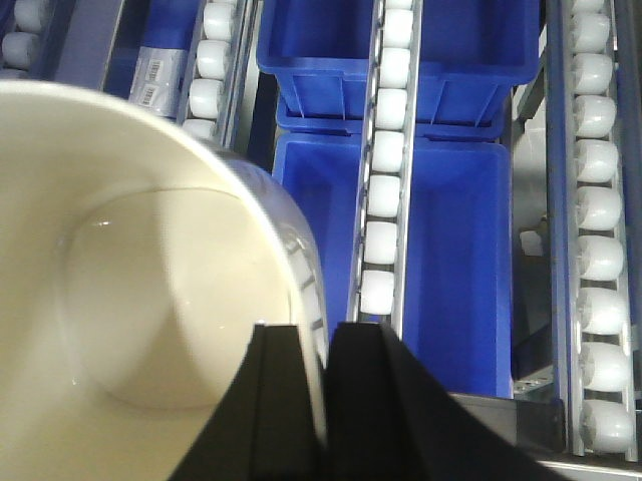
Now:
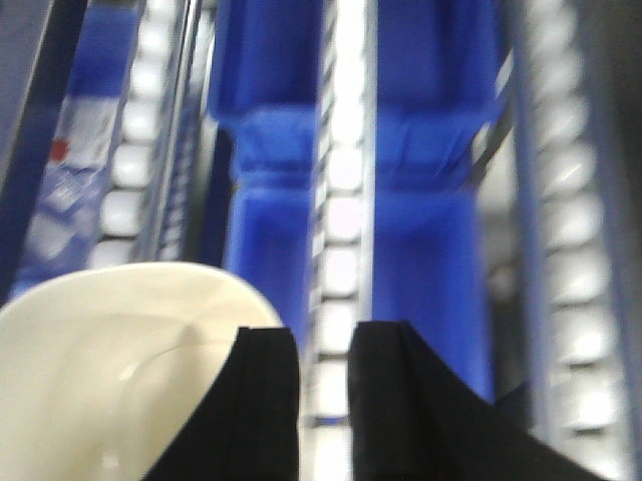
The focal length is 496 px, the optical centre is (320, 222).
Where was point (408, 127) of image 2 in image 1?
[445, 87]
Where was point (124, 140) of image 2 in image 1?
[198, 74]
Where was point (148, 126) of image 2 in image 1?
[218, 64]
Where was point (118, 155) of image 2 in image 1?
[192, 88]
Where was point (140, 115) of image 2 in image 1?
[212, 53]
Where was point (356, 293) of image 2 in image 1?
[395, 219]
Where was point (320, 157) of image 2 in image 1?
[366, 101]
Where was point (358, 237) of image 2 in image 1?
[399, 172]
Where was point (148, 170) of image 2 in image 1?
[218, 103]
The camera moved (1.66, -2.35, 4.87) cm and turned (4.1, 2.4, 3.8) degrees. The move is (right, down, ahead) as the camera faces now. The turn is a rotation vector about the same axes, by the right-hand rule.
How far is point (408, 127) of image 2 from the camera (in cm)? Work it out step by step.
In image 1: (445, 87)
Lens distortion: small
Corrected for the turn = (445, 87) rotated by (-4.1, -2.4, -3.8) degrees = (413, 118)
Disparity in y = 118 - 127 = -9 px, too small to triangulate
Estimated depth ≈ 63.5 cm
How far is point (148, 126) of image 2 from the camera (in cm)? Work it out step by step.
In image 1: (218, 64)
Lens distortion: small
Corrected for the turn = (218, 64) rotated by (-4.1, -2.4, -3.8) degrees = (189, 109)
Disparity in x = 189 - 148 = 41 px
Pixels from centre = 189 - 320 = -131 px
Depth = (focal length * move right - pixels from centre * move ahead) / disparity = (496 * 1.66 - (-131) * 4.87) / 41 = (823.36 - (-637.97)) / 41 = 1461.33 / 41 = 35.6 cm
